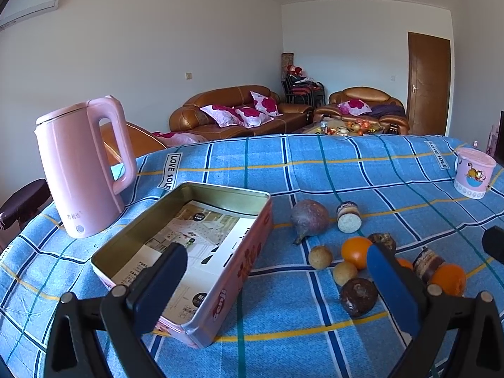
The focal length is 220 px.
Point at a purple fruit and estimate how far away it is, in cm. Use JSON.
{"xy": [309, 215], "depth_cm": 25.0}
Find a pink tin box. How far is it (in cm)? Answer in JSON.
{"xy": [224, 240], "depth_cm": 26.5}
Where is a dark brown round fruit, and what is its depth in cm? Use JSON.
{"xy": [360, 294], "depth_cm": 16.2}
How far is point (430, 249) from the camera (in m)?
0.219
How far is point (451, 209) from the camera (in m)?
0.282
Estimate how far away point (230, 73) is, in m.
2.946
